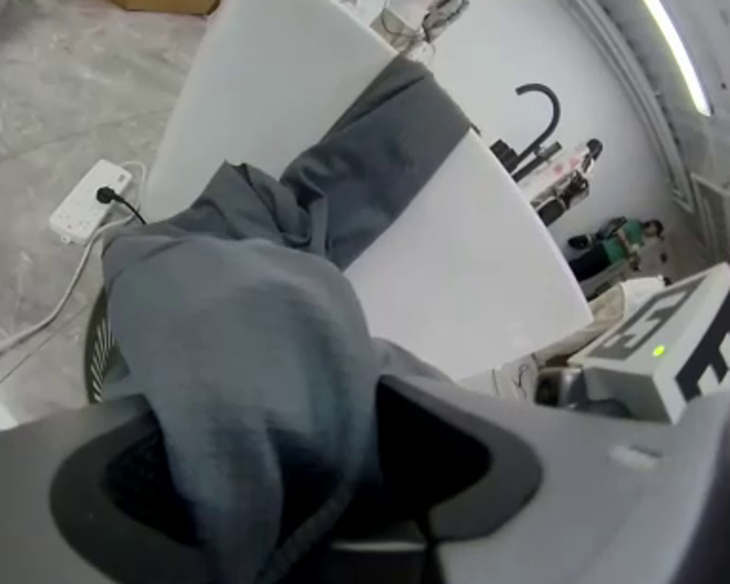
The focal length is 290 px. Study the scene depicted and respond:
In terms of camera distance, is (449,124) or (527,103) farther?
(527,103)

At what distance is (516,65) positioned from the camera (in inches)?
100.76

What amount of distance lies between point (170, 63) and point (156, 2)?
62.2cm

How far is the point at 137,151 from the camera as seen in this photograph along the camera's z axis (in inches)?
20.76

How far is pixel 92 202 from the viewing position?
1.269ft

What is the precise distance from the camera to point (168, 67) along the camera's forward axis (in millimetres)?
730

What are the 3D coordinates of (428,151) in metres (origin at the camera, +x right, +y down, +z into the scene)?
(0.076, -0.152, 0.297)

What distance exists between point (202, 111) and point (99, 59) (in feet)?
2.705

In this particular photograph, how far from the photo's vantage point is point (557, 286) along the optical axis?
0.382 m

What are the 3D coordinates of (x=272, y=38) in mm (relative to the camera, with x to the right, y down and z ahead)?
(-95, -299, 246)

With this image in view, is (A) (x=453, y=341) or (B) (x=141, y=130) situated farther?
(B) (x=141, y=130)

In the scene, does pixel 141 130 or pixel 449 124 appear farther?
pixel 141 130

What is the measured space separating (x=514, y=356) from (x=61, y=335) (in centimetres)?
74.9

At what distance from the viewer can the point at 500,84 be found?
271.8 cm

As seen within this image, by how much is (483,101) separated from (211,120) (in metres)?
3.566

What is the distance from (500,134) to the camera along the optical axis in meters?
3.071

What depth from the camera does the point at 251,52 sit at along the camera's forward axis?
25.9 cm
